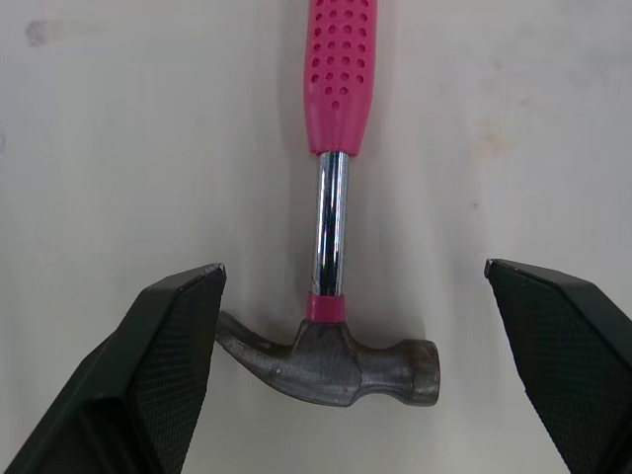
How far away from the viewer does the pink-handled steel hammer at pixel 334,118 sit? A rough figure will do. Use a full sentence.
Along the camera's viewing axis, the pink-handled steel hammer at pixel 334,118 is 0.12 m out.
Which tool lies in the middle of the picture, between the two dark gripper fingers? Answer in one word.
Hammer
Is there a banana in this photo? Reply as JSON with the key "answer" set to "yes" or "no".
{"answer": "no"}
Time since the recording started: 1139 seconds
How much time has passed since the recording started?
1139 seconds have passed since the recording started.
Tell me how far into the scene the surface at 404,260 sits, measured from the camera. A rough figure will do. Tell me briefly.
The depth of the surface at 404,260 is 0.13 m.
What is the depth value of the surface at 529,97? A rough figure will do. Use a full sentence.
The camera sees the surface at 529,97 at a depth of 0.13 m.
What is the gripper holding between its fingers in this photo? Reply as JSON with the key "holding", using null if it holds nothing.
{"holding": null}
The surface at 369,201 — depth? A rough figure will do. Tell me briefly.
The depth of the surface at 369,201 is 0.13 m.
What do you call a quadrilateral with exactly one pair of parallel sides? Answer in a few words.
A trapezoid (or trapezium)
